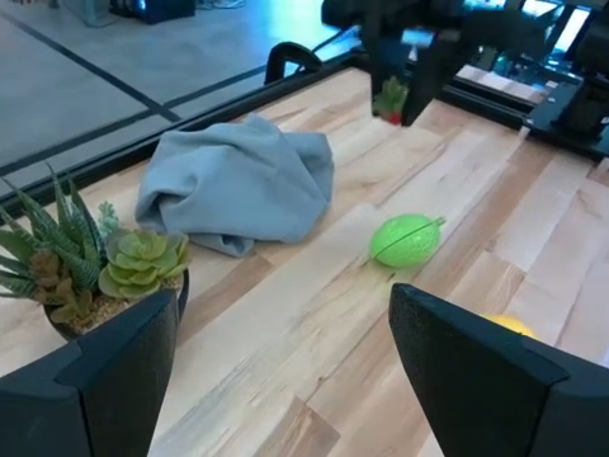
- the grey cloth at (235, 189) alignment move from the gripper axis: 2 cm left / 4 cm down
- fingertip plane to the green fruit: 26 cm
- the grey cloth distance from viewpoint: 39 cm
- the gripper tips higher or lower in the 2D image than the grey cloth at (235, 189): lower
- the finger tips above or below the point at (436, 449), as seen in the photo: above
